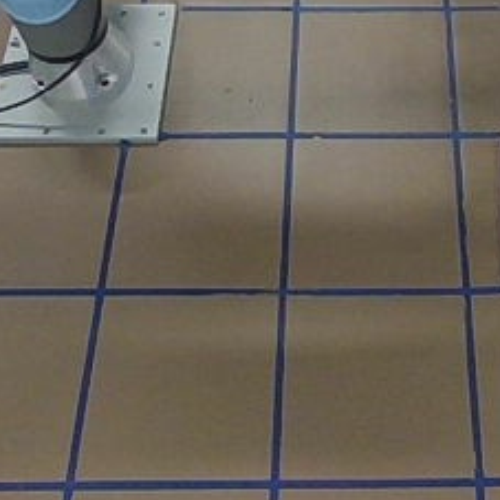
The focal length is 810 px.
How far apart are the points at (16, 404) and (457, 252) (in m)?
0.585
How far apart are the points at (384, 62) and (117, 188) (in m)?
0.434
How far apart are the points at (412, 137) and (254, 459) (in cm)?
49.1
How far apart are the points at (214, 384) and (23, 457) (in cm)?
23.4
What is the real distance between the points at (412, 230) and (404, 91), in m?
0.231
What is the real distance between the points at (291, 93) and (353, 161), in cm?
15.1
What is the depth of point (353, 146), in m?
1.172
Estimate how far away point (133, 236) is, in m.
1.104
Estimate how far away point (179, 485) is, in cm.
94.8
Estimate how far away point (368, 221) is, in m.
1.115
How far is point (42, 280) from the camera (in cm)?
107.0
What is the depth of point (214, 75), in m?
1.233
